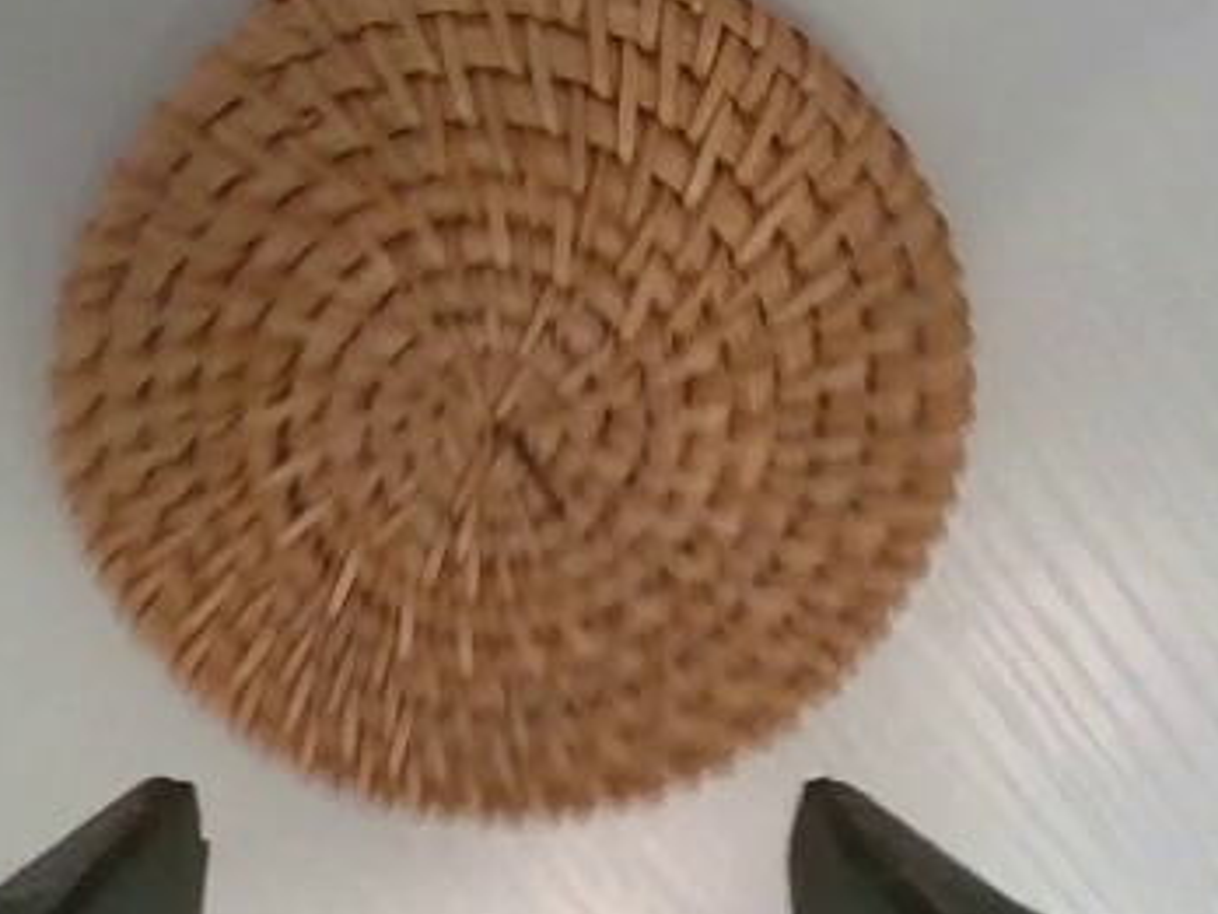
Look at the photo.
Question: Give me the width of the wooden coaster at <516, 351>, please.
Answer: I'd say 10cm.

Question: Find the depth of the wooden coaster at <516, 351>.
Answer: Roughly 16cm from the viewpoint.

